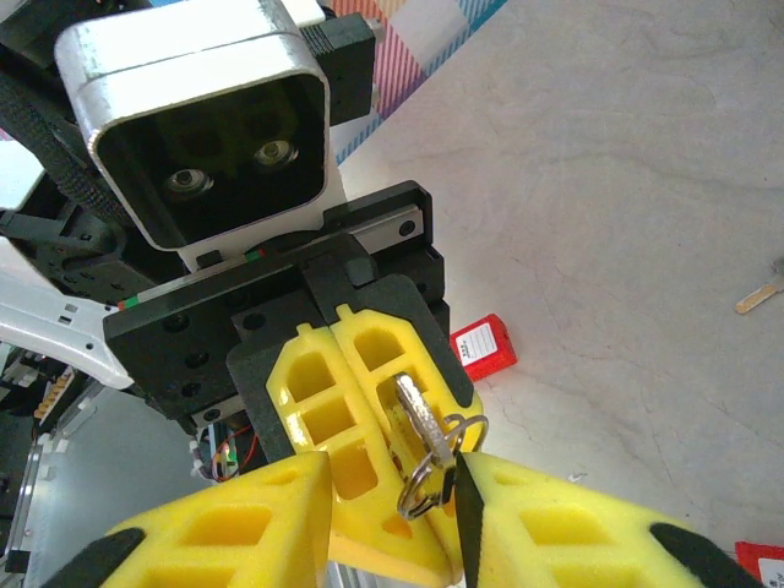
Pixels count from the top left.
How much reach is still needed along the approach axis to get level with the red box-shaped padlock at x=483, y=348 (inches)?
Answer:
9.4
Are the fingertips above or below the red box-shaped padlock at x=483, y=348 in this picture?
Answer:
below
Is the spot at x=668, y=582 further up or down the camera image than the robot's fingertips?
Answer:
down
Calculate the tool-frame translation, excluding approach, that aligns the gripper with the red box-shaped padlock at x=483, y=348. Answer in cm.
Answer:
7.0 right, 12.3 down
